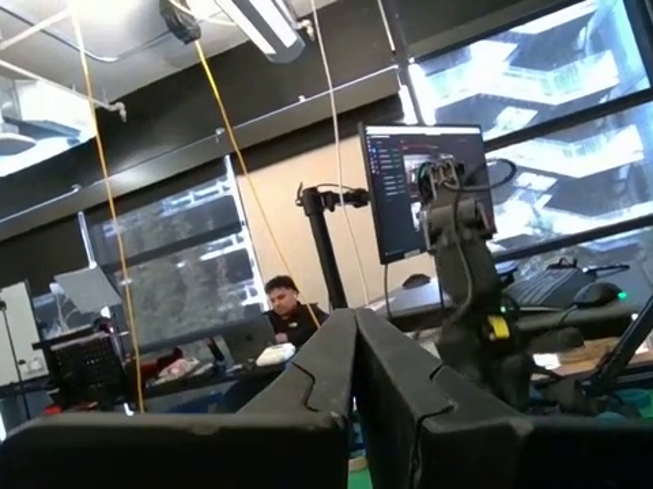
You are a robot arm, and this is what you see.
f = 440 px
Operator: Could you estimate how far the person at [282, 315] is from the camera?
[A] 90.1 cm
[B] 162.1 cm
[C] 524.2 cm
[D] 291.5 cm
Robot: D
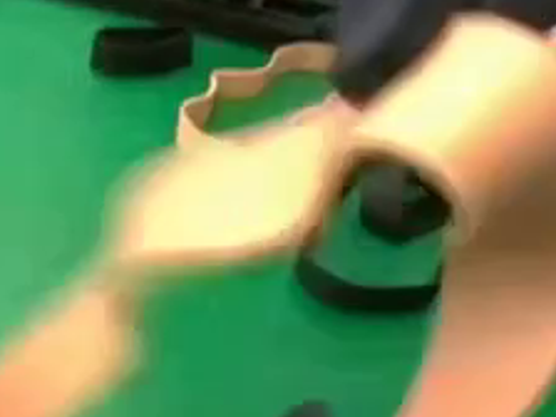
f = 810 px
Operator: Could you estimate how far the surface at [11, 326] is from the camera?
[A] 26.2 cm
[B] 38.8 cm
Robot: A
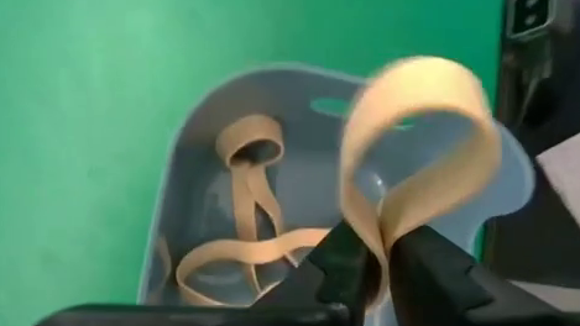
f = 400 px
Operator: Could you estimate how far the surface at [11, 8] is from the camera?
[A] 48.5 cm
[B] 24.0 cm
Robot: B
